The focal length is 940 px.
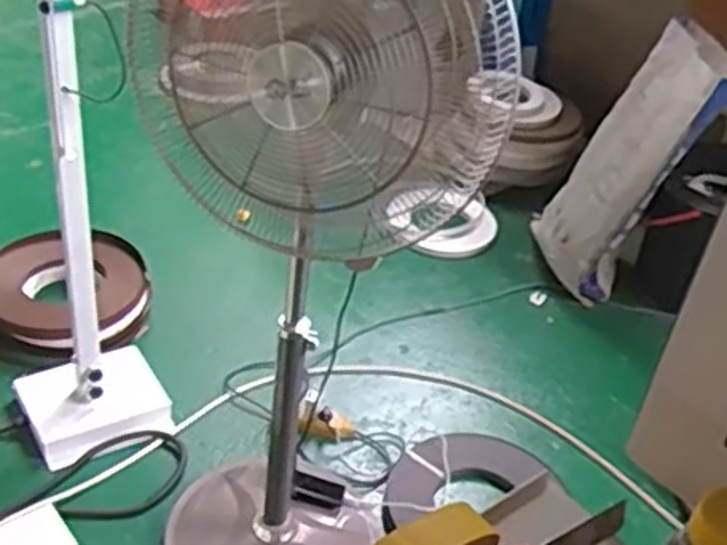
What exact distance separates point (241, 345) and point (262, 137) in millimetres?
1118

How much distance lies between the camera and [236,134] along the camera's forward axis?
3.944ft

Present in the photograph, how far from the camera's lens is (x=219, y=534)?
1756 millimetres

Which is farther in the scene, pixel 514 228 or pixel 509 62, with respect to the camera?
pixel 514 228

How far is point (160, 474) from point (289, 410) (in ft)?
1.44

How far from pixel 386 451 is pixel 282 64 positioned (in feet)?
3.64

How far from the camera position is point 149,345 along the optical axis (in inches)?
87.37

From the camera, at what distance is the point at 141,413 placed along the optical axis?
1.94 meters

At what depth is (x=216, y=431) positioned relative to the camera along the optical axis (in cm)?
202.4

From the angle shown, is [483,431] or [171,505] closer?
[171,505]

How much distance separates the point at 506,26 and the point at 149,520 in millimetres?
1184

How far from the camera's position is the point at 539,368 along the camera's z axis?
2.34 metres

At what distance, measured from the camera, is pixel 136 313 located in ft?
7.11

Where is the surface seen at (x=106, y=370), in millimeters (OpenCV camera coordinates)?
(-552, 210, 1961)

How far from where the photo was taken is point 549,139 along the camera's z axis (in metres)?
2.91

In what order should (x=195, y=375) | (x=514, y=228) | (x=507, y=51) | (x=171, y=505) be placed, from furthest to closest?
(x=514, y=228)
(x=195, y=375)
(x=171, y=505)
(x=507, y=51)

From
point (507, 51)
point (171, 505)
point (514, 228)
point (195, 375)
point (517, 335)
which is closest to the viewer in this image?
point (507, 51)

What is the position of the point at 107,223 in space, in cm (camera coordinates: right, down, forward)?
(-72.7, -13.7, 262.7)

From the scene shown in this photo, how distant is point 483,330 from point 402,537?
6.343 ft

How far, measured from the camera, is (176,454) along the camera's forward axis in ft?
6.25

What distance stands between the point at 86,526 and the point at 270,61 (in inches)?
41.28

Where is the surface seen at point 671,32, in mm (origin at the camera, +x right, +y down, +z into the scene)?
(781, -606, 2499)

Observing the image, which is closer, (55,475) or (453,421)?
(55,475)
